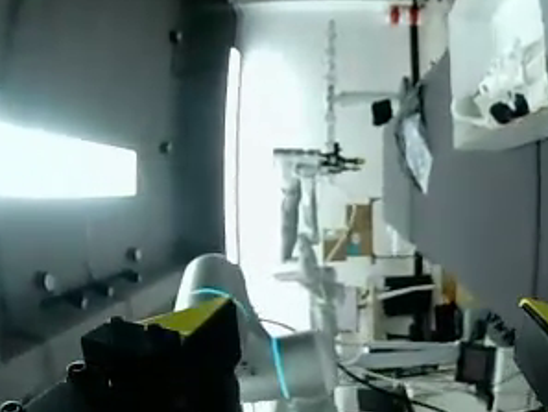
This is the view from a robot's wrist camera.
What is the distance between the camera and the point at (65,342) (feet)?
7.9 feet.

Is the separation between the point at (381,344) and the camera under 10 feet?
Yep.

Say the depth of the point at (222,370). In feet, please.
0.3 feet.

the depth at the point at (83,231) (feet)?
10.8 feet.

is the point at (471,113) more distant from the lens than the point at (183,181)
Nope.

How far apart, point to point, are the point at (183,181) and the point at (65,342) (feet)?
9.5 feet.

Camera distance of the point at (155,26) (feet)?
13.7 feet.

